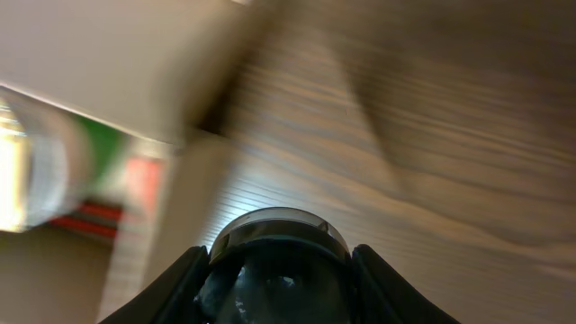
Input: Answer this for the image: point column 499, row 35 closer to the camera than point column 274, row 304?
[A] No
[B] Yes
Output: [A] No
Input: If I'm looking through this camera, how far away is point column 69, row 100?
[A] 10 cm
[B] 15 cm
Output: [B] 15 cm
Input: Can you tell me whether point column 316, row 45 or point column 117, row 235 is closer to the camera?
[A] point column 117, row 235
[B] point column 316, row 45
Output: [B] point column 316, row 45
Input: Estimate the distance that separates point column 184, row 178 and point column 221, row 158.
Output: 4 cm
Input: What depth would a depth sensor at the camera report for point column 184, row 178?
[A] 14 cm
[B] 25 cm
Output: [B] 25 cm
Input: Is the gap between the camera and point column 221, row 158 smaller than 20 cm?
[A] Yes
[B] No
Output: [B] No
